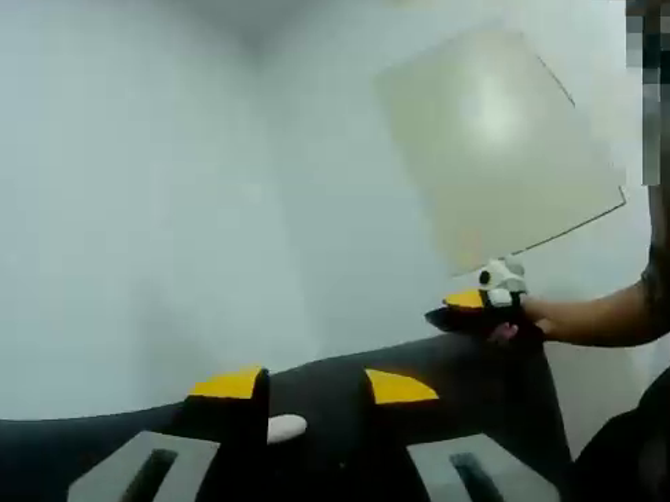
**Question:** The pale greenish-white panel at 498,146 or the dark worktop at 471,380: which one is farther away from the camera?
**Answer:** The pale greenish-white panel.

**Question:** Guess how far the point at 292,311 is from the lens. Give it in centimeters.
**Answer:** 97.2 centimeters.

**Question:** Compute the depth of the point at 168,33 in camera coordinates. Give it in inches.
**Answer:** 31.8 inches.

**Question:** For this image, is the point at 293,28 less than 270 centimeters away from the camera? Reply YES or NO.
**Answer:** YES.

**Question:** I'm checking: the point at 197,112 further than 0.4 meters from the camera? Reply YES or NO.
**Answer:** YES.

